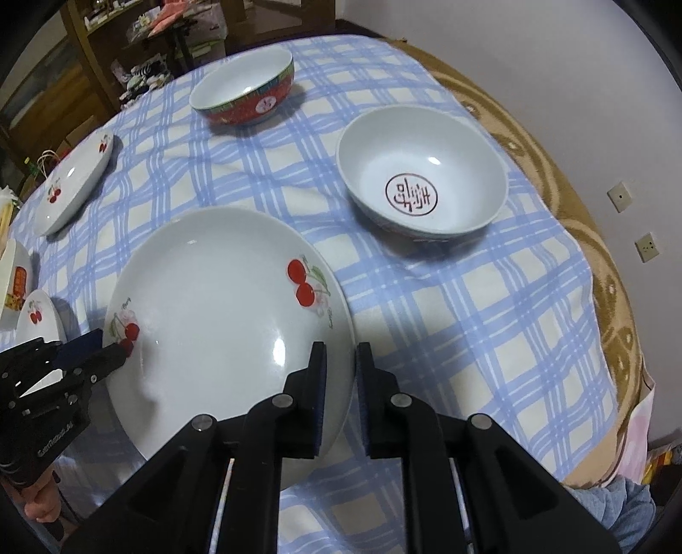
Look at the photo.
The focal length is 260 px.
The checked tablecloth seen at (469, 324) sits 15.7 centimetres from the camera.
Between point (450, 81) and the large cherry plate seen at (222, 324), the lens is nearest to the large cherry plate seen at (222, 324).
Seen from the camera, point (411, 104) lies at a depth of 22.9 centimetres.
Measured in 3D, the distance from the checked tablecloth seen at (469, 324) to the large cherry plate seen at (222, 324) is 16.2 centimetres.
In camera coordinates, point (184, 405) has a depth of 14.3 centimetres.
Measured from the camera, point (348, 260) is 16.3 centimetres away.
